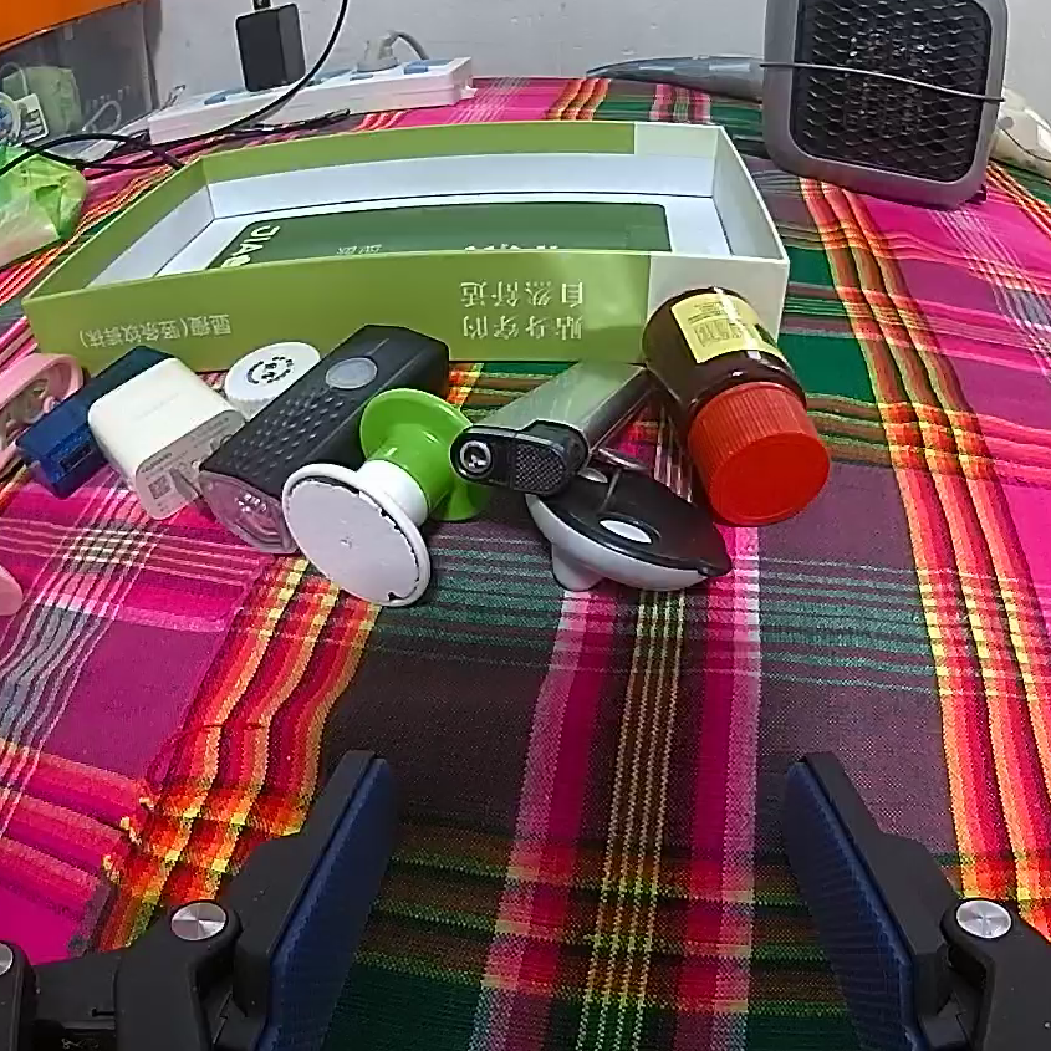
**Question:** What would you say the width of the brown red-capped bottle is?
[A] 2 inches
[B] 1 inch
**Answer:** [B]

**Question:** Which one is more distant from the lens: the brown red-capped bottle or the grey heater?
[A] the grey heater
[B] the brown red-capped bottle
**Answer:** [A]

